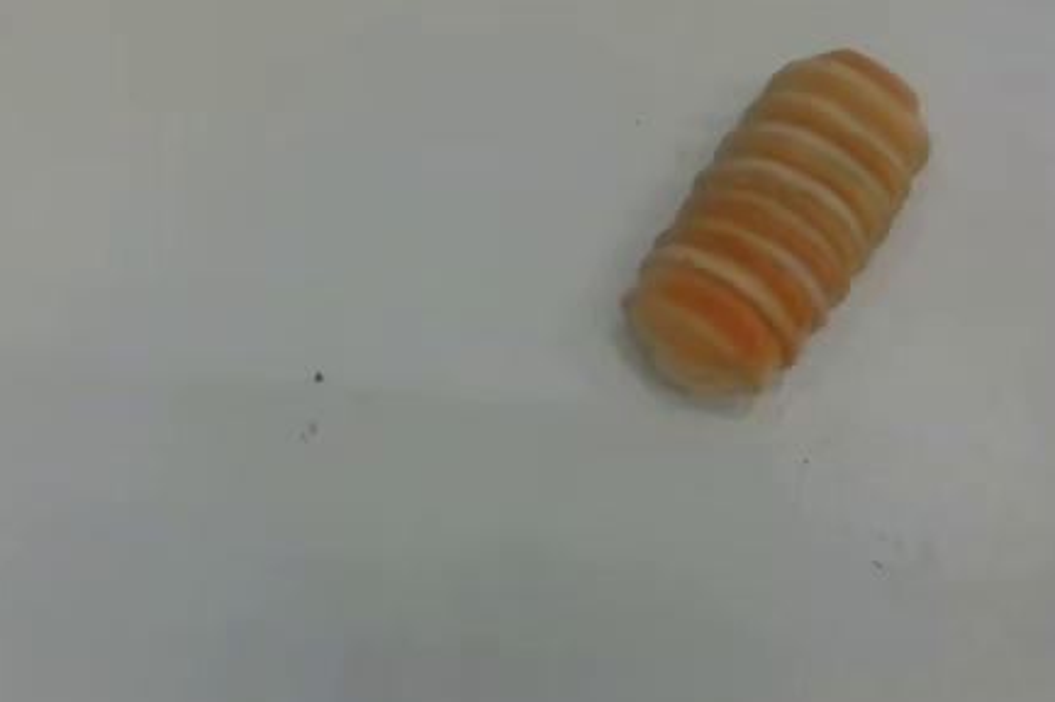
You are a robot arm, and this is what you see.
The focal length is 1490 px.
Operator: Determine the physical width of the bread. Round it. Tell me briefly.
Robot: Somewhere near 0.06 m.
